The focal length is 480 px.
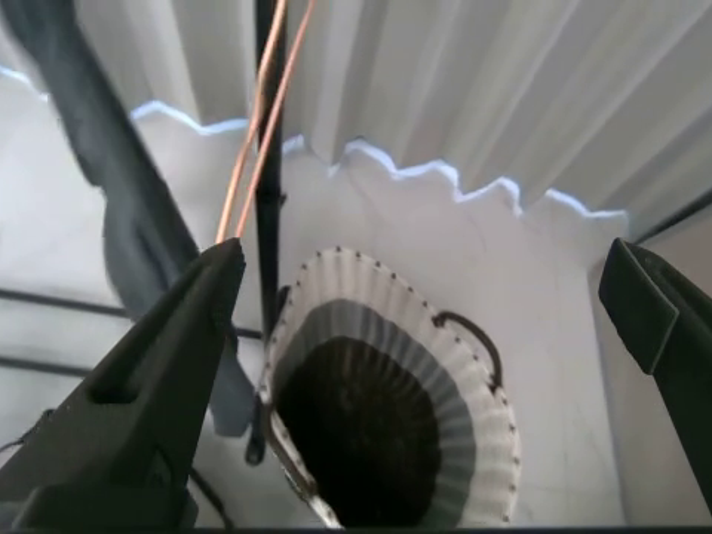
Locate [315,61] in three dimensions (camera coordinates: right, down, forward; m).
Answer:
(-0.090, -0.459, 1.077)

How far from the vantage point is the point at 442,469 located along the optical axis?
2.937 feet

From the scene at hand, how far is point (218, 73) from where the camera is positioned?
3.858 ft

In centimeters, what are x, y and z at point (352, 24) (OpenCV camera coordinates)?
(-0.6, -47.5, 93.8)

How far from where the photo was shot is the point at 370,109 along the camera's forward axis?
47.63 inches

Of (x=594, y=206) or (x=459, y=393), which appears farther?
(x=594, y=206)

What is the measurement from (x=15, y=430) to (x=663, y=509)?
136.1 centimetres

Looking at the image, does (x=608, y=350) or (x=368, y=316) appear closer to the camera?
(x=368, y=316)

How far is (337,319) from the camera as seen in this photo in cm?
94.2

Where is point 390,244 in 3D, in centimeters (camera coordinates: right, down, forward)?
(9.6, -6.2, 129.6)

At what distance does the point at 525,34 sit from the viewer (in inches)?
36.99

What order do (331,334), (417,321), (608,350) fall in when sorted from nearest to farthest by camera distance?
(417,321) → (331,334) → (608,350)

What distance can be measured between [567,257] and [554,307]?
0.183 metres

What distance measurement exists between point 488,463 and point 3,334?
101.5 cm

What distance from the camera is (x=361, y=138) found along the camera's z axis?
4.472ft

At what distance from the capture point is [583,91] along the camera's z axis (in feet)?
3.370

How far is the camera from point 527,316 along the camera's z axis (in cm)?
127.9

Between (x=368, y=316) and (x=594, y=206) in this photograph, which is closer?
(x=368, y=316)

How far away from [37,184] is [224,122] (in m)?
0.473

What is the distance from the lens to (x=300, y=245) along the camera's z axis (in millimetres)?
1246

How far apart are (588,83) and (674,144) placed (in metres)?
0.338

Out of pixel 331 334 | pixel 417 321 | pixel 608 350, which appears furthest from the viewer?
pixel 608 350

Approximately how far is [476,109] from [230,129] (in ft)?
2.188
